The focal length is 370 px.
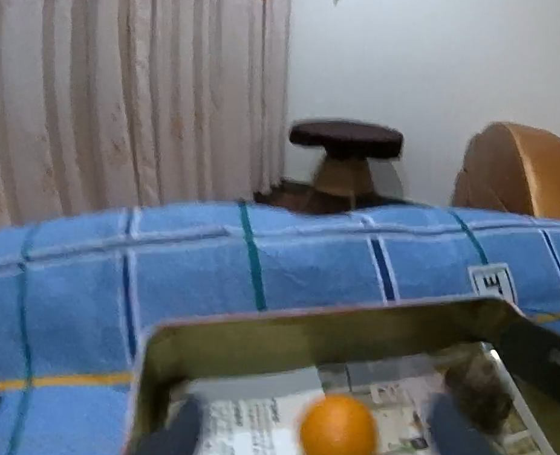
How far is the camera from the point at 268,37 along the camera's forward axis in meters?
1.979

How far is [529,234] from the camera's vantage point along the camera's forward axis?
24.2 centimetres

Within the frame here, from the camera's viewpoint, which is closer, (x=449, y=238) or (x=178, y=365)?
(x=178, y=365)

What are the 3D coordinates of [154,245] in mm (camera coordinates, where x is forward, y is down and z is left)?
(213, 9, 75)

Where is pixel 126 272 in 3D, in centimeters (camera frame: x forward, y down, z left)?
(20.5, 2.3, 9.1)

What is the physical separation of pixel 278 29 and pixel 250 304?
221.7cm

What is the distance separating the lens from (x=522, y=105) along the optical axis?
183.5 centimetres

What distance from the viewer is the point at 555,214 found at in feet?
2.735

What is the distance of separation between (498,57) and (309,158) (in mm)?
1411

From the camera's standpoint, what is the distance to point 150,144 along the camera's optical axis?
4.310ft

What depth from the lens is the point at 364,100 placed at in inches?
87.57

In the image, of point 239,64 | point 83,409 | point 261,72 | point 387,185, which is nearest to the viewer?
point 83,409

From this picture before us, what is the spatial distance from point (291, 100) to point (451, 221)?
2294mm

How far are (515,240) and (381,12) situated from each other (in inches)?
87.92

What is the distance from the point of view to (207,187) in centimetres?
178.9

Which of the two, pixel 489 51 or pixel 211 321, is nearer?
pixel 211 321

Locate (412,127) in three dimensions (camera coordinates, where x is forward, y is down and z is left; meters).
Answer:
(2.182, -0.659, -0.811)

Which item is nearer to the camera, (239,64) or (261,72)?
(239,64)

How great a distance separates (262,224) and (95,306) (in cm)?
11.5

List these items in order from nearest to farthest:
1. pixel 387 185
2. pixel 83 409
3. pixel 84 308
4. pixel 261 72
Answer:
pixel 83 409 → pixel 84 308 → pixel 261 72 → pixel 387 185

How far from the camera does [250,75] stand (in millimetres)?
1923

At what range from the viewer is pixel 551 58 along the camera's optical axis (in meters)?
1.634

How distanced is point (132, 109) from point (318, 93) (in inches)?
55.41
